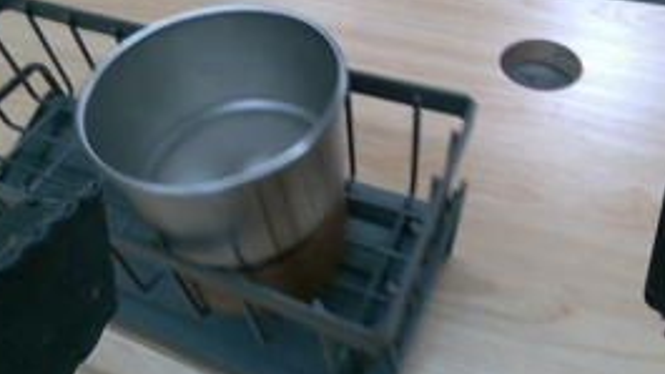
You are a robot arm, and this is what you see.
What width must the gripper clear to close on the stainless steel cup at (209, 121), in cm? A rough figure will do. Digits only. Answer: 8
